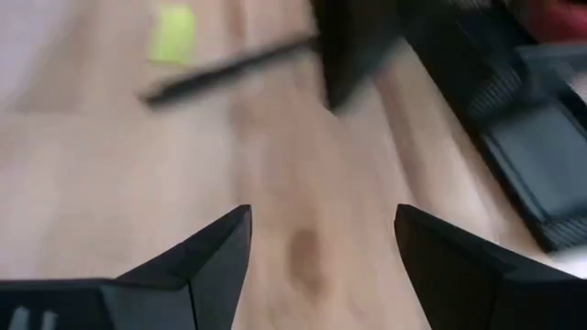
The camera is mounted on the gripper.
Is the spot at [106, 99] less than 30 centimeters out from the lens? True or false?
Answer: True
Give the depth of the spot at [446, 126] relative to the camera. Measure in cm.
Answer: 19.6 centimeters
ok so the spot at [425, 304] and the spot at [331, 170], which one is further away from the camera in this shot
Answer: The spot at [331, 170]
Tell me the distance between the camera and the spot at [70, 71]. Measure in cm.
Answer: 17.1 centimeters
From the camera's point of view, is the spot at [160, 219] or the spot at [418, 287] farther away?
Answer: The spot at [160, 219]
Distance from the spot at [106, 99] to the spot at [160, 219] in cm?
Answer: 8.1 centimeters
